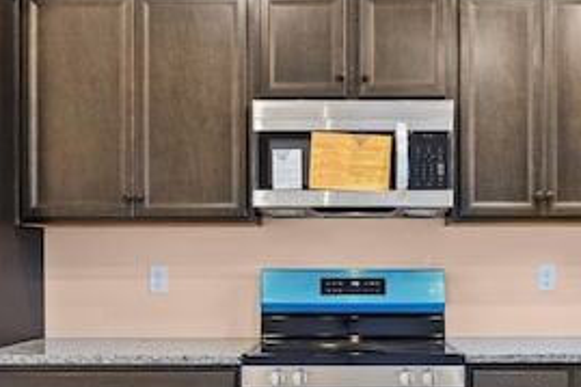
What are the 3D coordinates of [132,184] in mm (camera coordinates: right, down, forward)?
(-586, -28, 3259)

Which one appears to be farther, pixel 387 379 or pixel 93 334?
pixel 93 334

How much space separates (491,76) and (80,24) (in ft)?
5.10

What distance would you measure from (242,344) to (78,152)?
3.12 ft

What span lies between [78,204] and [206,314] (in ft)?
2.28

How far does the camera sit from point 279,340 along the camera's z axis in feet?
10.9

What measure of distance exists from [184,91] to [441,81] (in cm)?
97

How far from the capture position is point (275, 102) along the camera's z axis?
10.5 ft

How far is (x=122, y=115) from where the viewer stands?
3.29 m

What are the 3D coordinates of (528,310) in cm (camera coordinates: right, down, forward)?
(99, 48, 348)

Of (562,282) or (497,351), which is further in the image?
(562,282)

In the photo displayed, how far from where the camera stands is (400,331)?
3.35 meters

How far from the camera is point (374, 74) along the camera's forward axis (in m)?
3.25

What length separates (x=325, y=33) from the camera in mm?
3280

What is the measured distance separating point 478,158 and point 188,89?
1120 millimetres

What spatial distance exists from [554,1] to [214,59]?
1.30 m

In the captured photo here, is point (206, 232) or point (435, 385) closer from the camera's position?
point (435, 385)

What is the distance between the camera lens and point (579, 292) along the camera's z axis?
3.48 metres

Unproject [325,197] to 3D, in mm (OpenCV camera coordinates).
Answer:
(128, 18, 3129)

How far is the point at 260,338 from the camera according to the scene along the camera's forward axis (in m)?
3.43

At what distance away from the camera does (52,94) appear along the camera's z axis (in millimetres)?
3306
